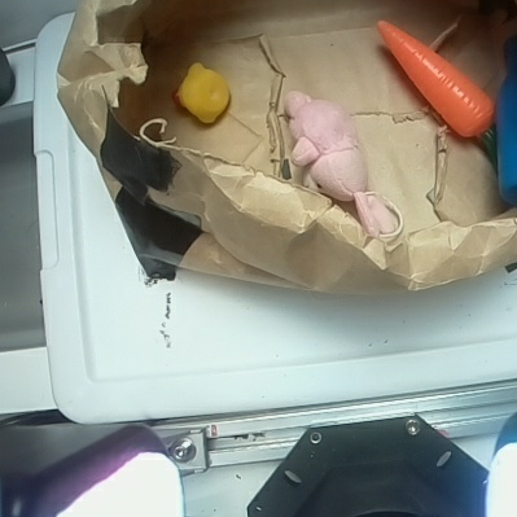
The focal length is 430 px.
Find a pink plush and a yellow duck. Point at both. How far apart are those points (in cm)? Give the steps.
Pink plush: pixel (325, 148), depth ≈ 25.8 cm
Yellow duck: pixel (202, 93), depth ≈ 27.6 cm
Difference across the image ≈ 9.2 cm
Depth difference = 27.6 − 25.8 = 1.8 cm
Straight-line distance = √(difference across the image² + depth difference²) = √(9.2² + 1.8²) = 9.4 cm
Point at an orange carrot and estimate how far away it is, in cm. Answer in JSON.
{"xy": [461, 103], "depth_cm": 26.7}
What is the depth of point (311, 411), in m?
0.28
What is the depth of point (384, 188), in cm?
28.8
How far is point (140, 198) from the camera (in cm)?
19.4
